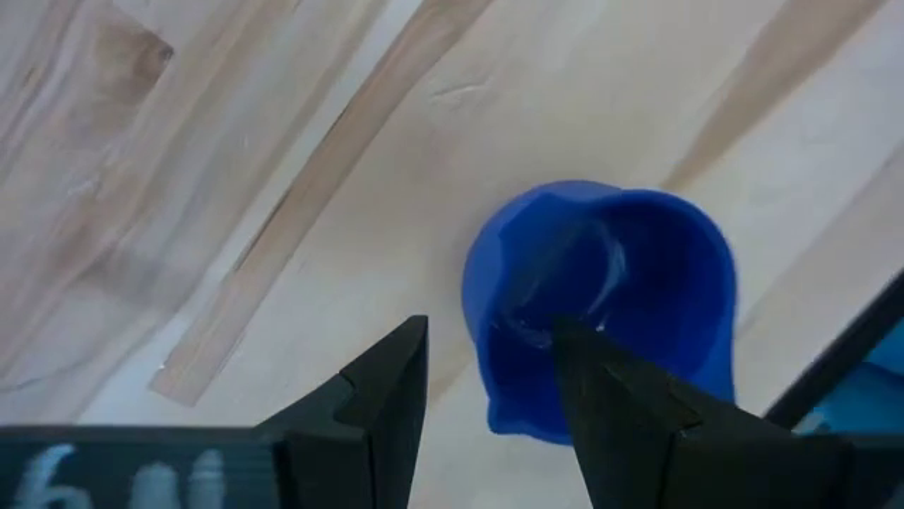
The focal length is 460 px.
Should the TCP slide left or right to align with the smooth purple plastic measuring cup @ (608,284)?
Answer: right
Would the smooth purple plastic measuring cup @ (608,284) remain out ahead of the end effector after it moves 7.8 centimetres forward?
Answer: no
